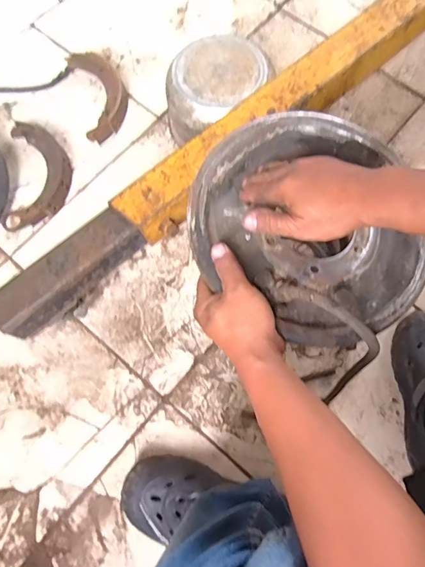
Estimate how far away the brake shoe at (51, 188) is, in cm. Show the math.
Edges: (26, 122), (16, 231)
Real size parallel to the image plane: about 21.6 cm
Size in pixels = sqrt((26 - 16)^2 + (231 - 122)^2) = 109 px
Focal length: about 410 px
Distance = focal length * real size / size in pixels = 410 * 21.6 / 109 = 81.2 cm
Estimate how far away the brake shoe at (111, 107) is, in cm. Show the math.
Edges: (76, 53), (101, 143)
Real size parallel to the image plane: about 19.8 cm
Size in pixels = sqrt((101 - 76)^2 + (143 - 53)^2) = 93 px
Distance = focal length * real size / size in pixels = 410 * 19.8 / 93 = 87.3 cm
